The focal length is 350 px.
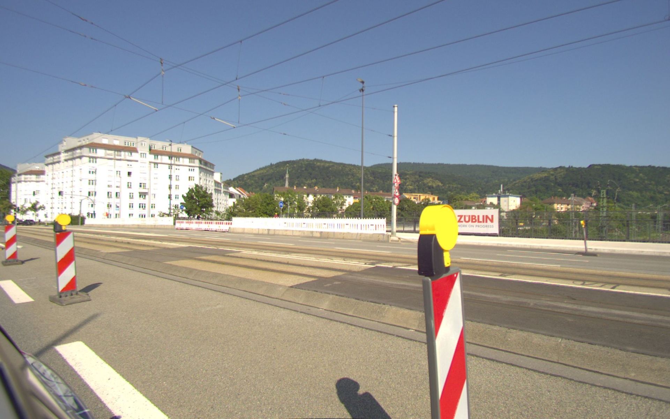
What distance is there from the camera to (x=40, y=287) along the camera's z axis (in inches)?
283

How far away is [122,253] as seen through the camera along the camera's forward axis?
11952 mm

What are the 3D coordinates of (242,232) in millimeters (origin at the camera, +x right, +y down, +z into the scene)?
(-8077, 2178, 32113)

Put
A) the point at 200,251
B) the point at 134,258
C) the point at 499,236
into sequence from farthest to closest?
the point at 499,236, the point at 200,251, the point at 134,258

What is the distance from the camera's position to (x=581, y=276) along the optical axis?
7.39 m

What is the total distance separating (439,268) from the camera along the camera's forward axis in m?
8.47

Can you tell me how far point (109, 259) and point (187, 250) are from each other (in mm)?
2518

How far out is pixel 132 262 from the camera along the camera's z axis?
1017 cm

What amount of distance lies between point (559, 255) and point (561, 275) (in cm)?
861

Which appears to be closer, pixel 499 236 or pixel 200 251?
pixel 200 251

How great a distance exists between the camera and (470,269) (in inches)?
323

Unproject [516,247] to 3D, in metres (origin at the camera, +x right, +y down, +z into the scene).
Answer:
(10.65, 2.14, 19.81)

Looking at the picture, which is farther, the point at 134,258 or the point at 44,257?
the point at 44,257

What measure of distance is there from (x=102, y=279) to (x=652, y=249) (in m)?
22.4

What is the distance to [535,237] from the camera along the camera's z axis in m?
23.8

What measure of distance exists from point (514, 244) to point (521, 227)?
17.4 ft

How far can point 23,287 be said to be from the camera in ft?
24.0

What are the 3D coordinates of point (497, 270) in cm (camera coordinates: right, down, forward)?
(395, 141, 820)

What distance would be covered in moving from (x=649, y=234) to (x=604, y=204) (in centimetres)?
1907

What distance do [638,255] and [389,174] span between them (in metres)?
14.6

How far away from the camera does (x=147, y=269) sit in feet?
30.6

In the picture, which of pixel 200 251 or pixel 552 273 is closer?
pixel 552 273

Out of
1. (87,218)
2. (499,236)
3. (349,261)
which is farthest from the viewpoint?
(87,218)
